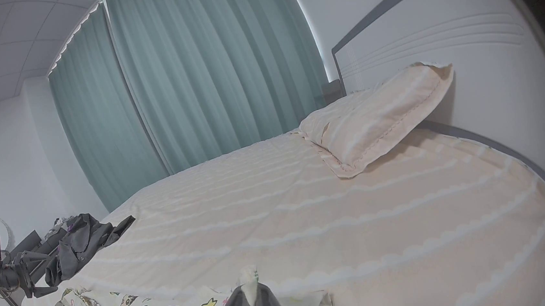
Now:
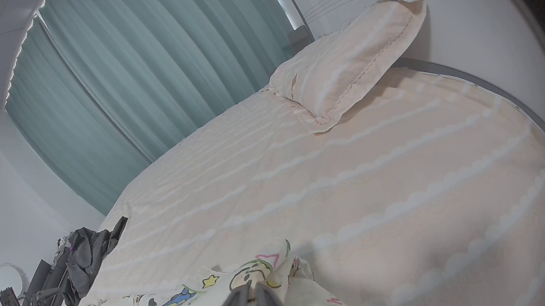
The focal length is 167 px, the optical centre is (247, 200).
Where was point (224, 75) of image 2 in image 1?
[258, 112]
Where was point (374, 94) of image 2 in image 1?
[397, 150]
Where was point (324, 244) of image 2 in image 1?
[344, 276]
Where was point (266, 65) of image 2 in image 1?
[297, 110]
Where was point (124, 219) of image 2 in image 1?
[132, 218]
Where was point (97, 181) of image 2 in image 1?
[113, 177]
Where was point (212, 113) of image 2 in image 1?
[238, 144]
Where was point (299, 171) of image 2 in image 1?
[323, 208]
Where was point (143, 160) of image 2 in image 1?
[162, 170]
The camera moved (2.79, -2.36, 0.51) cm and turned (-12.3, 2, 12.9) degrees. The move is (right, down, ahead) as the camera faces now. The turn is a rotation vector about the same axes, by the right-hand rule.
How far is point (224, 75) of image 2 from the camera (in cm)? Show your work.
Match in image 1: (258, 112)
Lens distortion: too large to triangulate
Depth by eye ≈ 113.4 cm
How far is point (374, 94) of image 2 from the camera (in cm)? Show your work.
Match in image 1: (397, 150)
Lens distortion: too large to triangulate
Depth by eye ≈ 28.0 cm
